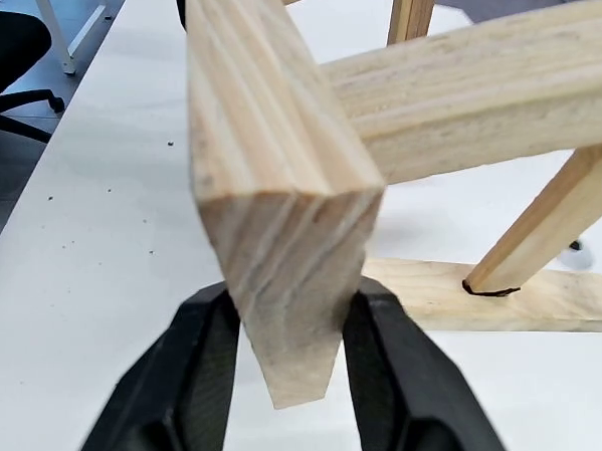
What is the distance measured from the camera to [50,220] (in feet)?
0.75

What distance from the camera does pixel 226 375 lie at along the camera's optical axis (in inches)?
2.93

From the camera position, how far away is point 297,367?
0.10 m

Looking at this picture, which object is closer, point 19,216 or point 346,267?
point 346,267

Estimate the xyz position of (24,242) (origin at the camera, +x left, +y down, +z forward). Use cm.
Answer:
(19.8, 1.2, 21.6)

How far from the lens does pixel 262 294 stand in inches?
2.62

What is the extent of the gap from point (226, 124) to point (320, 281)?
38mm

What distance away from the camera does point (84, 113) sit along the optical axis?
30.3 cm

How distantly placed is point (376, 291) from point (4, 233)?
10.78 inches

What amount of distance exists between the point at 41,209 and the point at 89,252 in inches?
2.29

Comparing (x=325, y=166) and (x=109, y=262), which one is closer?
(x=325, y=166)

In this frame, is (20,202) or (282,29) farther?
(20,202)

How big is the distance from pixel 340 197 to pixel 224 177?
2.1 cm

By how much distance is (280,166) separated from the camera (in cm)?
5.6

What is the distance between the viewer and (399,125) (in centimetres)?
7.5

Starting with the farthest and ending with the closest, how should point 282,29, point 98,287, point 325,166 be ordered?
1. point 98,287
2. point 282,29
3. point 325,166

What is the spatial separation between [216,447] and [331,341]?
4.0cm

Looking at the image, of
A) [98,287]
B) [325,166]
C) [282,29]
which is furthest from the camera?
[98,287]

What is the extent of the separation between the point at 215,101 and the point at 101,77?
362 millimetres

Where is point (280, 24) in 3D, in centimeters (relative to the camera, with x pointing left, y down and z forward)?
(0.5, -4.9, 7.9)

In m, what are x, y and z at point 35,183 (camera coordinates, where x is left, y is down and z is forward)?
(0.213, -0.034, 0.247)

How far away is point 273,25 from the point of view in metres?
0.08

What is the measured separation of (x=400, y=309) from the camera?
6.9cm
